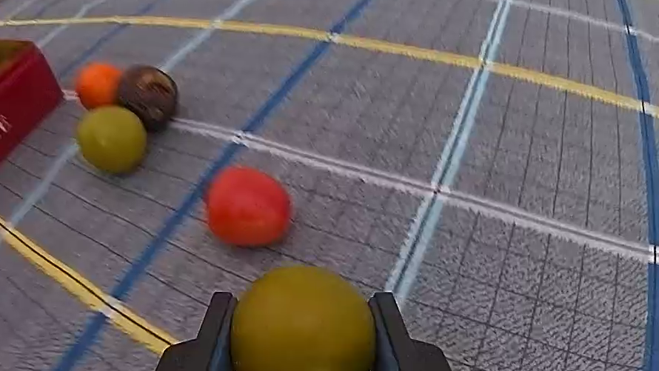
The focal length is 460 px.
[request] In the camera image, which way does the gripper travel when it goes straight from the orange fruit at pixel (100, 84) over to the green fruit at pixel (303, 336): left or right?
[reply] right
[request] If the green fruit at pixel (303, 336) drifted to the left in the image and the brown fruit at pixel (150, 98) didn't move, would the two get closer horizontally?
[reply] yes
[request] Camera's view: is leftward or rightward the way to push the red fruit at pixel (248, 205) so it ends up touching the orange fruit at pixel (100, 84)?
[reply] leftward
